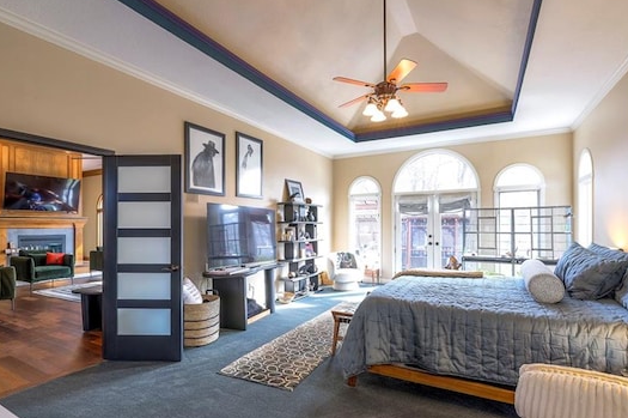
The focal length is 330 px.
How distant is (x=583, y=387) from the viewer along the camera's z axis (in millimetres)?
1348

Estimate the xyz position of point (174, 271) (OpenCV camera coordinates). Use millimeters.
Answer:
(-1434, 642, 3378)

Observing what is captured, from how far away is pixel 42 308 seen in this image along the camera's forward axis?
523 centimetres

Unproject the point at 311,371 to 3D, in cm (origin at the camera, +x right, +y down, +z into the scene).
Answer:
(-2, 149, 298)

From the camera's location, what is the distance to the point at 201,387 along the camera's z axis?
8.95 ft

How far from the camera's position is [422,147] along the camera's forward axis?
22.2 ft

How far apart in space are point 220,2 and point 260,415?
3.44 meters

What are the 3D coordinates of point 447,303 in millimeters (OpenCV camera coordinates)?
(1041, 739, 2554)

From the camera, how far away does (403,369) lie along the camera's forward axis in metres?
2.57

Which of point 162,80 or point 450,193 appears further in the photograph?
point 450,193

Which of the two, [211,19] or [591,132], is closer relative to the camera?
[211,19]

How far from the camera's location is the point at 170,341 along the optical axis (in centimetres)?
331

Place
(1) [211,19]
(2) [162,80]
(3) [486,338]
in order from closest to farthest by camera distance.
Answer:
(3) [486,338]
(1) [211,19]
(2) [162,80]

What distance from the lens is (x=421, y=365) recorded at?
8.12ft

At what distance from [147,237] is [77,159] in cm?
568

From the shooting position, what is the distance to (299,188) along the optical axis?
639cm

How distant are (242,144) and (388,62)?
8.07 ft

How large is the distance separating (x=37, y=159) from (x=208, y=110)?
4.78 metres

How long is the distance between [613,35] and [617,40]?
119 mm

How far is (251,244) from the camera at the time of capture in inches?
191

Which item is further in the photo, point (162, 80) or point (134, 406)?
point (162, 80)

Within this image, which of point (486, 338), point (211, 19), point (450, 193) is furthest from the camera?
point (450, 193)

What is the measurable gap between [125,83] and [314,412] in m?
3.67
